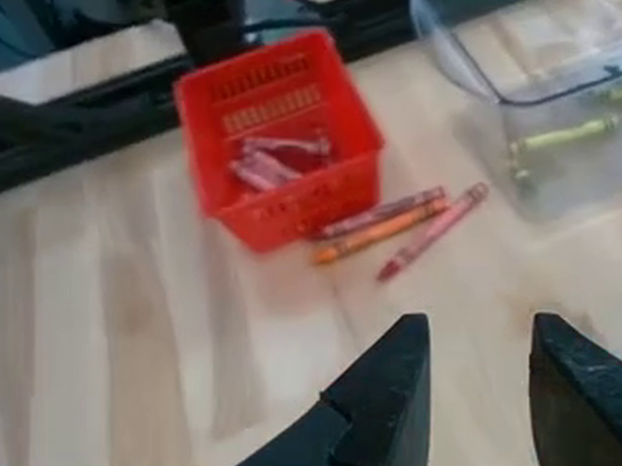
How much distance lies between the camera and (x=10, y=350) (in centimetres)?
43.5

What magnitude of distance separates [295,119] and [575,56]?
0.22 metres

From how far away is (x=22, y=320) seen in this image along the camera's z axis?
1.472 ft

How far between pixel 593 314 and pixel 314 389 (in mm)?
155

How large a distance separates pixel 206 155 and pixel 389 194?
4.86 inches

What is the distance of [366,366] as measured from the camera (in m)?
0.08

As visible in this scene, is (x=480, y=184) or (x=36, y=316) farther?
(x=36, y=316)

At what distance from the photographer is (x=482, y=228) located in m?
0.39

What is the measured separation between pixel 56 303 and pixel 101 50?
312 mm

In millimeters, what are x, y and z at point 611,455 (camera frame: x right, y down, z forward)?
(34, 25, 67)

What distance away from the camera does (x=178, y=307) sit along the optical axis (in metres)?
0.42

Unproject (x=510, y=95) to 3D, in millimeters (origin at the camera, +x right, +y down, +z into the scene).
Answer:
(147, -101, 458)

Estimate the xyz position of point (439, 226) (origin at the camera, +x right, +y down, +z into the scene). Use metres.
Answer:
(0.080, -0.004, 0.392)

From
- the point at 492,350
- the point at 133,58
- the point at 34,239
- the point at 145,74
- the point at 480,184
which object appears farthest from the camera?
the point at 133,58

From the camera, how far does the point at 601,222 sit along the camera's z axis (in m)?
0.36

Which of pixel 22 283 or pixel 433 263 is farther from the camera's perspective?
pixel 22 283

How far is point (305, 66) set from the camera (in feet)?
1.61

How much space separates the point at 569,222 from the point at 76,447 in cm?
30.5

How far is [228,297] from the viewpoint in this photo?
1.346 ft

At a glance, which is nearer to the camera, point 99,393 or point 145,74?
point 99,393

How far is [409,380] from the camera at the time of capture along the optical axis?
0.258 feet

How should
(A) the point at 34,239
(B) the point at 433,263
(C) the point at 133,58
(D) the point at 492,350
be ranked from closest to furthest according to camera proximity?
(D) the point at 492,350 → (B) the point at 433,263 → (A) the point at 34,239 → (C) the point at 133,58

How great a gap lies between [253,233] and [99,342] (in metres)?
0.11
